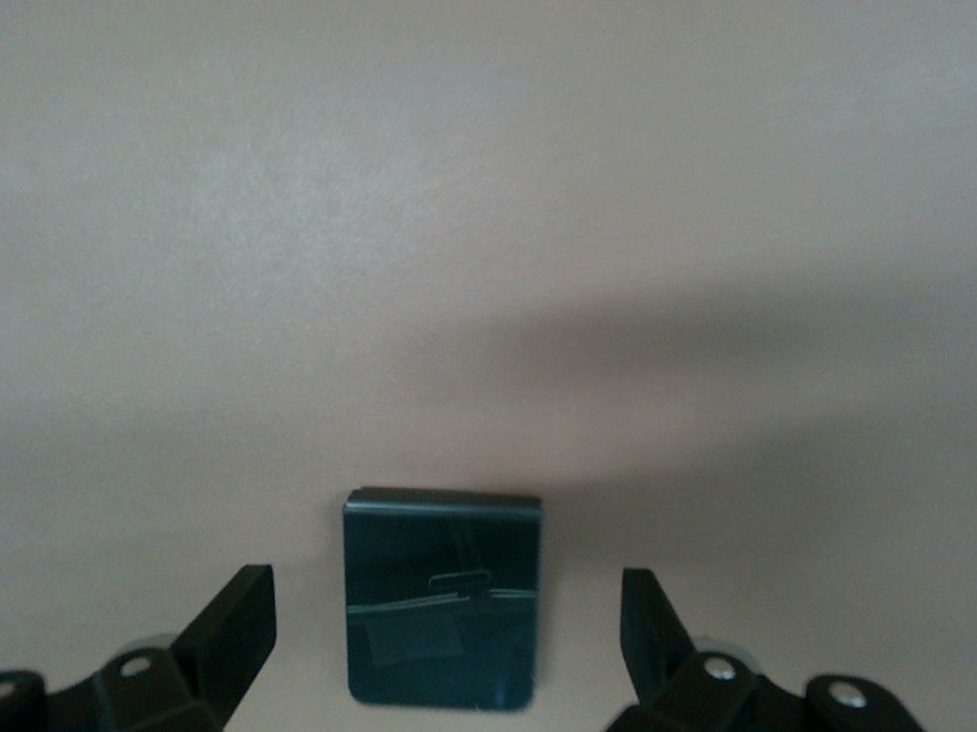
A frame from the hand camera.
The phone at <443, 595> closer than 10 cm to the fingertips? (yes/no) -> yes
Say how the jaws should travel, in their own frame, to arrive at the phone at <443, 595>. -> left by 0.7 cm, down by 3.0 cm, forward by 5.1 cm
